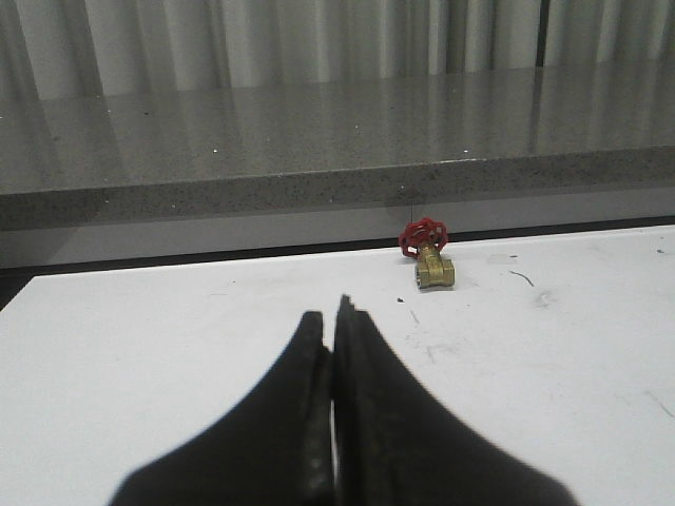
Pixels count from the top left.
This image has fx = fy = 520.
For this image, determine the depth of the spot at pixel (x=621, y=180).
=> 0.566 m
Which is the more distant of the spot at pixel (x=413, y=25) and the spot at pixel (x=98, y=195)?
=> the spot at pixel (x=413, y=25)
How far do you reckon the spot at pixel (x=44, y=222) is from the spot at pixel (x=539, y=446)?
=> 0.521 m
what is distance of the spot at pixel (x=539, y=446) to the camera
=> 0.321 m
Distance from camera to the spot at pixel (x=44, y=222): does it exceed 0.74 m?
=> nope
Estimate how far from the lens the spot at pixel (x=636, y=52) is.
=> 1.174 m
